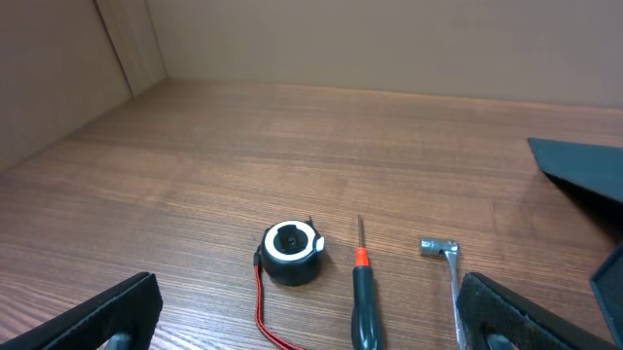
If the tape measure at pixel (290,254) were moved halfway toward the wrench at pixel (453,257), would it then be right of the wrench at pixel (453,257) in the camera's view? No
In the horizontal range covered by the tape measure at pixel (290,254) and the wrench at pixel (453,257), is the tape measure at pixel (290,254) at the left or right end? Left
